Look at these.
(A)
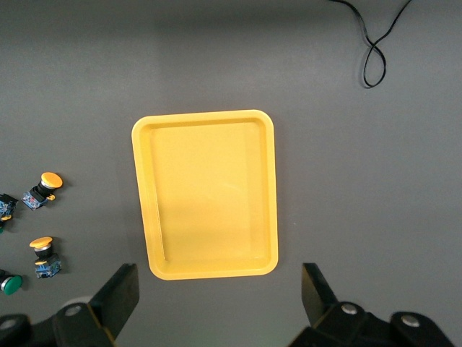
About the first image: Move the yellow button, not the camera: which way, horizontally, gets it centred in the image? right
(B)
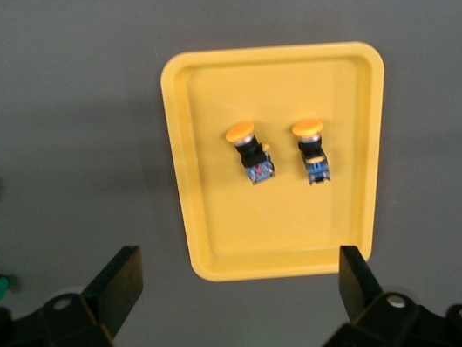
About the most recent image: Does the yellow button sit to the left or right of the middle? right
